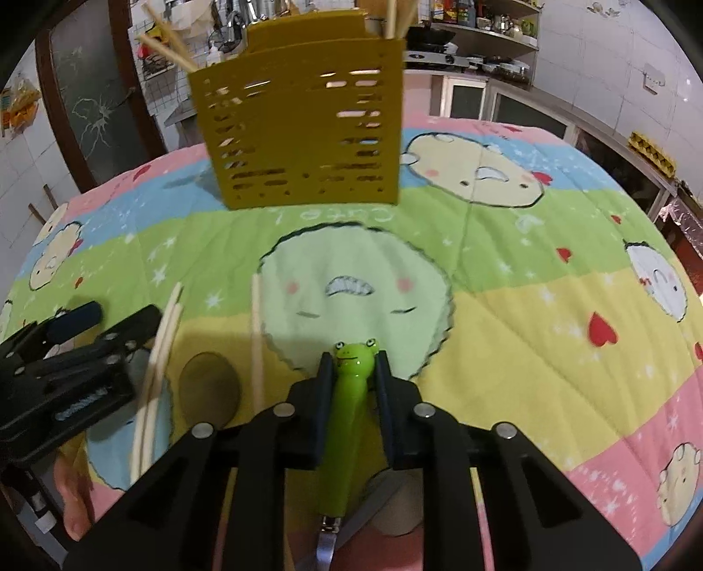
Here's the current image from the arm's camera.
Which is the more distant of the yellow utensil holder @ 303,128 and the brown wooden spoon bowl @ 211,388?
the yellow utensil holder
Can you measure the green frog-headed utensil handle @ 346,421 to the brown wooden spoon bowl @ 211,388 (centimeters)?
6.8cm
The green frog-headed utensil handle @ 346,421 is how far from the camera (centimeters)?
9.4cm
